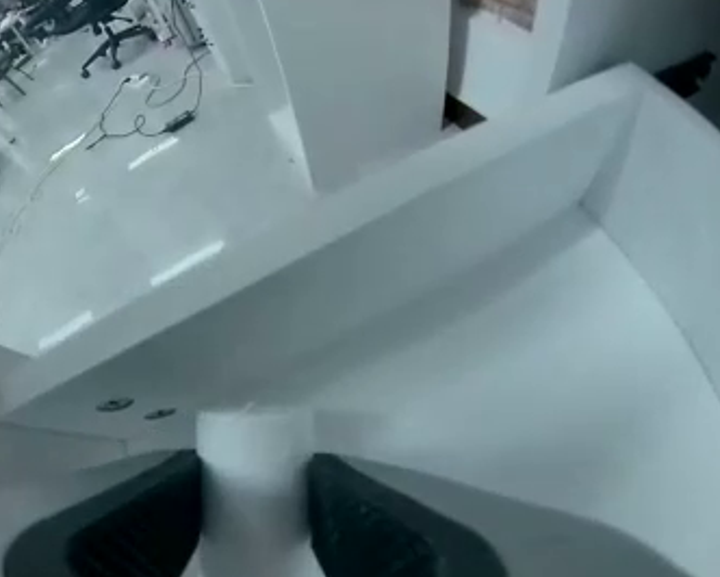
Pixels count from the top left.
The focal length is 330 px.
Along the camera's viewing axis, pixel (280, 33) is 58 centimetres out.
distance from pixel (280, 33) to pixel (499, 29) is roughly 57 centimetres
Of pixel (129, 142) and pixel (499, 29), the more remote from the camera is pixel (129, 142).
